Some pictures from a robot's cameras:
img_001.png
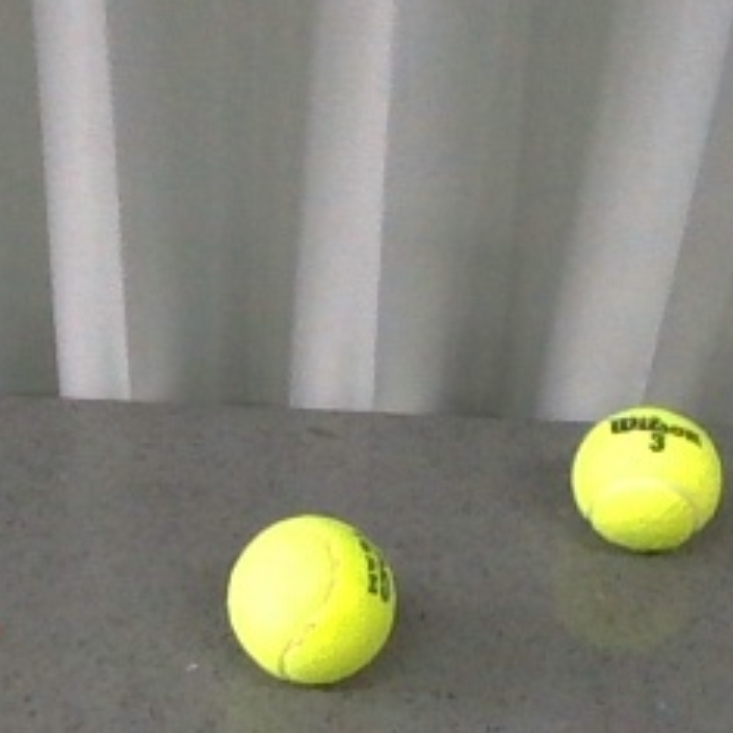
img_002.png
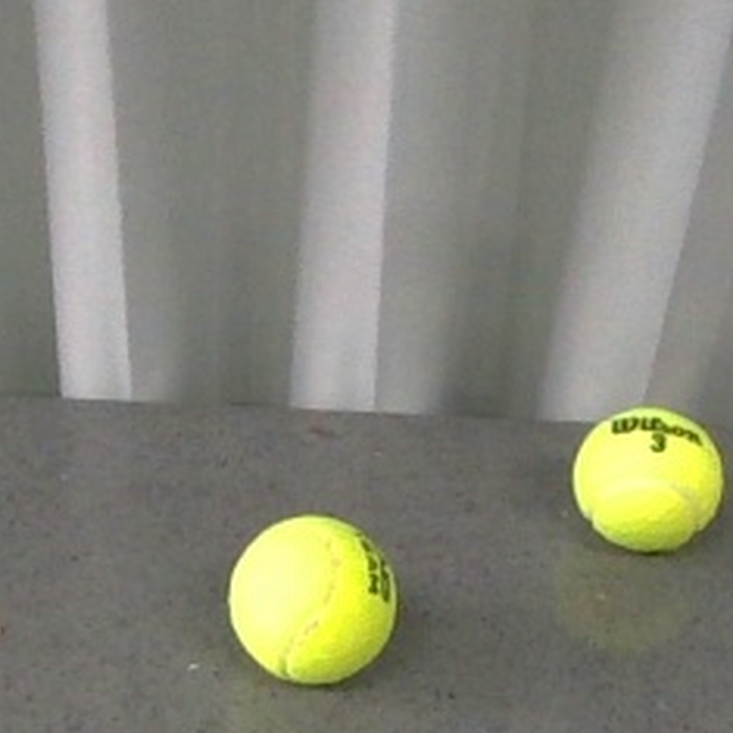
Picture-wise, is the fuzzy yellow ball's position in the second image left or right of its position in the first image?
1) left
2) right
1

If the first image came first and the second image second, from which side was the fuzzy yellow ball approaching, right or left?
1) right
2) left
1

